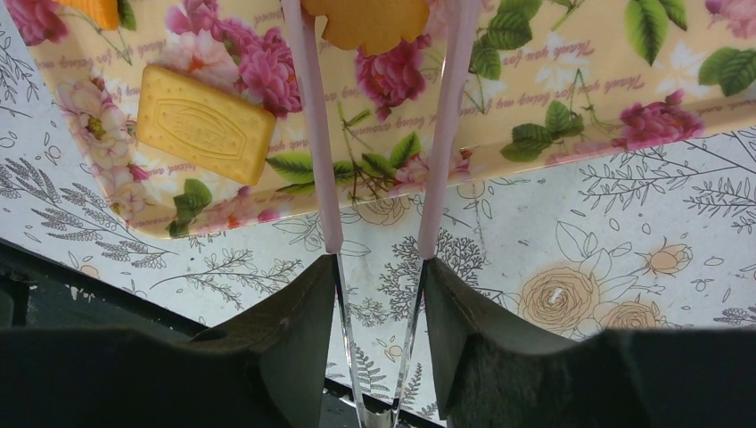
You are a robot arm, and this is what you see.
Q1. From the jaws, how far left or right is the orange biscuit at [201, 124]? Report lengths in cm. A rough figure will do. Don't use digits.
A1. Left eight centimetres

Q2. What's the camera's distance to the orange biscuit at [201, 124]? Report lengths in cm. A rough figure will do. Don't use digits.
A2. Sixteen centimetres

